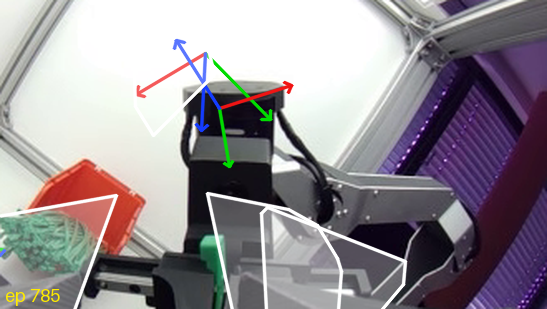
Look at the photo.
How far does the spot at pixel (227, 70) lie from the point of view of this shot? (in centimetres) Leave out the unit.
76.8
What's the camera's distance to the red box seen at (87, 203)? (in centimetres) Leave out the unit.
63.2
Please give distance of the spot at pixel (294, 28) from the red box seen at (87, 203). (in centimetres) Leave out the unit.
55.4
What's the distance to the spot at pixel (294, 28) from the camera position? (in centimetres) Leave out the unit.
77.9
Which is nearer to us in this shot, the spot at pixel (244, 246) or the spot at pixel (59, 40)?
spot at pixel (244, 246)
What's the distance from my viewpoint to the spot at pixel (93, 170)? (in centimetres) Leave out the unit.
64.1
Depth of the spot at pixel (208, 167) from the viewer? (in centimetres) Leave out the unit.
18.6
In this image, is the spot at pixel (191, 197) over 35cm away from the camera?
no
